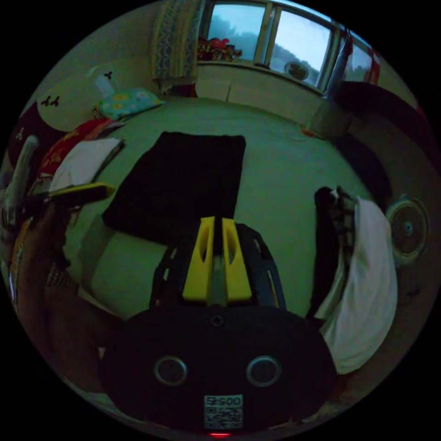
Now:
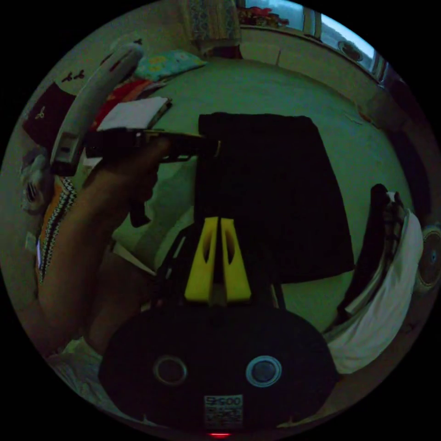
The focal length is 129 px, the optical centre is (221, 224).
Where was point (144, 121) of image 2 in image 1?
[97, 163]
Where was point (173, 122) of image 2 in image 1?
[123, 163]
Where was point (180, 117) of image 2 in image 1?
[129, 158]
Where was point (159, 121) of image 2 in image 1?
[111, 161]
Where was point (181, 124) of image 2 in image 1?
[129, 165]
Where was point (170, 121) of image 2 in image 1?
[121, 162]
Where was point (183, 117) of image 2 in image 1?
[131, 158]
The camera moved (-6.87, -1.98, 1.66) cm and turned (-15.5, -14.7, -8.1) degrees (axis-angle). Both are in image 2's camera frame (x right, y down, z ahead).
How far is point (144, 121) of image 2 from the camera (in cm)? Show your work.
Match in image 1: (97, 163)
Lens distortion: too large to triangulate
Depth by eye: about 35.6 cm
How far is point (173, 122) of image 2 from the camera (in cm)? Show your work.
Match in image 1: (123, 163)
Lens distortion: too large to triangulate
Depth by eye: about 38.8 cm
